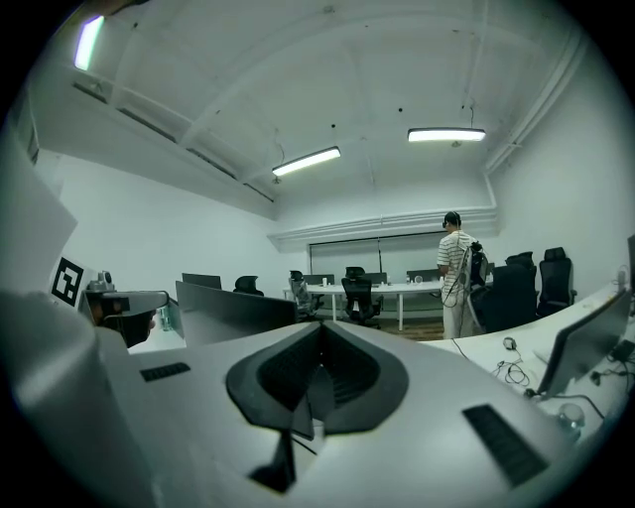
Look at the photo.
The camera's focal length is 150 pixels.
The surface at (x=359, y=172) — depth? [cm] Roughly 321.7 cm from the viewpoint.
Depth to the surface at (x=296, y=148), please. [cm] The surface at (x=296, y=148) sits about 252.1 cm away.
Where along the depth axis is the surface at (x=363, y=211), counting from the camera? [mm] Around 3279 mm.
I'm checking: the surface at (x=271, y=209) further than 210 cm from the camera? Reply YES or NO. YES
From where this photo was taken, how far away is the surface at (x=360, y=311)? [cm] 220.7 cm, roughly.
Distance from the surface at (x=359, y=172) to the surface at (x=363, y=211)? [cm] Roughly 96.7 cm.
